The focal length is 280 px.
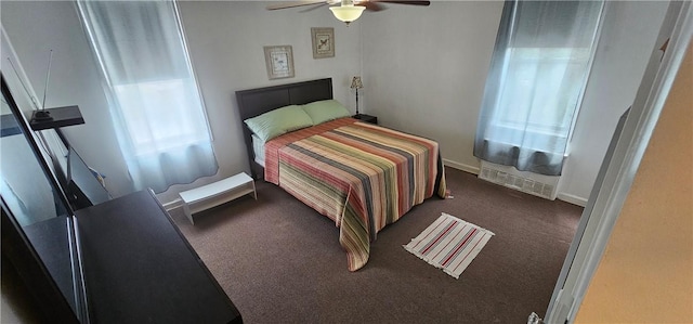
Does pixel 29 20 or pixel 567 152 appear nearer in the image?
pixel 29 20

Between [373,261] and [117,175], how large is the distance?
8.12 feet

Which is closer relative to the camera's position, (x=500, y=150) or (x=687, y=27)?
(x=687, y=27)

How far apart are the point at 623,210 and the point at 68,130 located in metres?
3.33

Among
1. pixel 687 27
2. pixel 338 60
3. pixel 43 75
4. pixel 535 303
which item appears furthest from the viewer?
pixel 338 60

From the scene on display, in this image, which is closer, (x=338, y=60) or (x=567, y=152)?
(x=567, y=152)

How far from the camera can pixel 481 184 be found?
322 centimetres

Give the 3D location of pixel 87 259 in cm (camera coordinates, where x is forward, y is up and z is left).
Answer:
(102, -36, 96)

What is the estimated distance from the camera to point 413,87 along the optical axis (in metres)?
3.74

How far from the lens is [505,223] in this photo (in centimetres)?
255

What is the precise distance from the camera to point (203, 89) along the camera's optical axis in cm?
288

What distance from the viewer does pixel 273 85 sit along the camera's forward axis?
340 cm

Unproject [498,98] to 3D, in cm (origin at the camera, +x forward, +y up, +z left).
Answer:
(291, 67, -161)

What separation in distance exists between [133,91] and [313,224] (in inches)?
78.0

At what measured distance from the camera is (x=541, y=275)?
1.96 m

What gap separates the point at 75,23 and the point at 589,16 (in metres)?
4.05

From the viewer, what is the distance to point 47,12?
2.01 meters

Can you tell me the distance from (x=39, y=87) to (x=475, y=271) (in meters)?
3.57

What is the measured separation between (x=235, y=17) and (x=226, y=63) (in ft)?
1.57

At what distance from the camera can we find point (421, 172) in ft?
8.64

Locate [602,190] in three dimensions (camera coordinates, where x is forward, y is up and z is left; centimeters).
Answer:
(60, -6, -56)

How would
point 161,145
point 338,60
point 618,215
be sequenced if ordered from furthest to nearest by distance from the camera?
point 338,60, point 161,145, point 618,215

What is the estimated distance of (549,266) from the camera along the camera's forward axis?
80.4 inches
